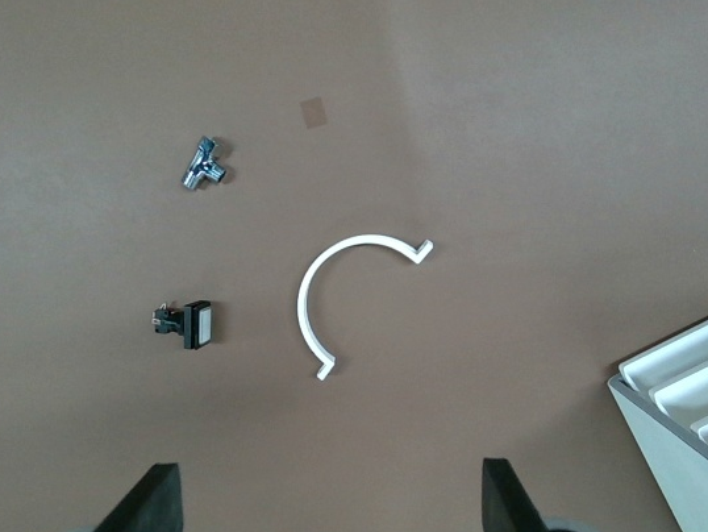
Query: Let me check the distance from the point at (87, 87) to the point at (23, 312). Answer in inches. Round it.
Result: 11 inches
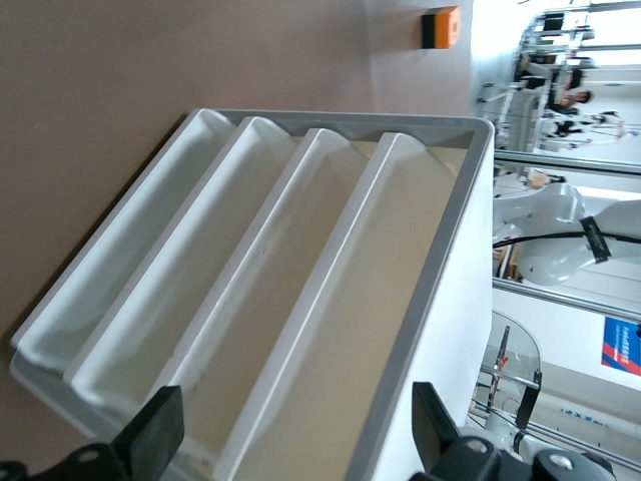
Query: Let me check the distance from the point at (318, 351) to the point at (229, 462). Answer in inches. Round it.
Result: 3 inches
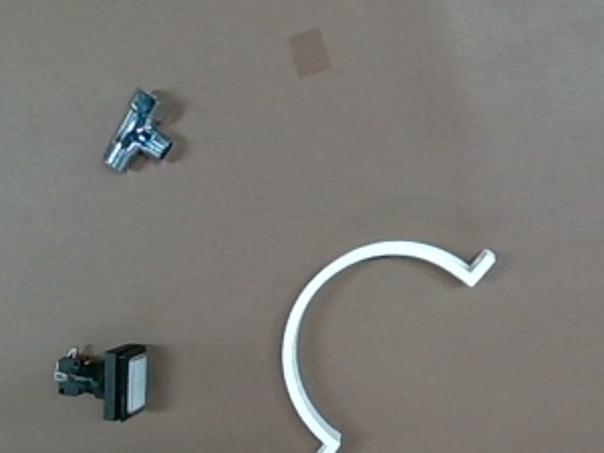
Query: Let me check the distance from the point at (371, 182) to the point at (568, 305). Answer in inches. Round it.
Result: 7 inches
